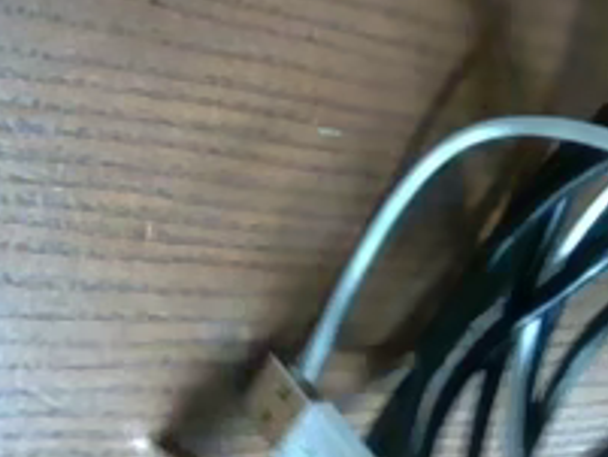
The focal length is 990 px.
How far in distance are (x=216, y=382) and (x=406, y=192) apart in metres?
0.047

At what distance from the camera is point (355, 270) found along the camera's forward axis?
17.5 centimetres

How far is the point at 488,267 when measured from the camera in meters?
0.187

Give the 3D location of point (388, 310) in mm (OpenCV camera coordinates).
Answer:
(16, 15, 185)

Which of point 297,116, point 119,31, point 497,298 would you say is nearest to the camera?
point 119,31

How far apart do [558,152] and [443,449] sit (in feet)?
0.216

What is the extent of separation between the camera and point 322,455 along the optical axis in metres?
0.166

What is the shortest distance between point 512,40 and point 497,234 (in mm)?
37

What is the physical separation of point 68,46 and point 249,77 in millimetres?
28

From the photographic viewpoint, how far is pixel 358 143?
16.4cm

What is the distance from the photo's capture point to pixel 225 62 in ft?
0.479

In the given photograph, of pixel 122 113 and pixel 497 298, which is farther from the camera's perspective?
pixel 497 298

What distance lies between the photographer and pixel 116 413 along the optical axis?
16.5cm

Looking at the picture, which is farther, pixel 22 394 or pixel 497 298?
pixel 497 298

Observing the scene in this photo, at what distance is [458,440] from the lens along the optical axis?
20.6cm

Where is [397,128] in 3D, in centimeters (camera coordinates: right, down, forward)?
(1.6, -1.7, 16.7)

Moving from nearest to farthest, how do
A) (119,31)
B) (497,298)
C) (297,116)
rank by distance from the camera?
(119,31)
(297,116)
(497,298)

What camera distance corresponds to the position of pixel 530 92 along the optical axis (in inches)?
7.00

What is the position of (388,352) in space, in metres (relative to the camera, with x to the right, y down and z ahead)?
(0.017, 0.024, 0.190)

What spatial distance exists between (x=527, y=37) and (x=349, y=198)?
4.2 centimetres

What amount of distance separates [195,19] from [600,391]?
0.141 m

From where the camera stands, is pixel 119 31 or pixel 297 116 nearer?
pixel 119 31

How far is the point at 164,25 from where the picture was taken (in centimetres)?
13.9
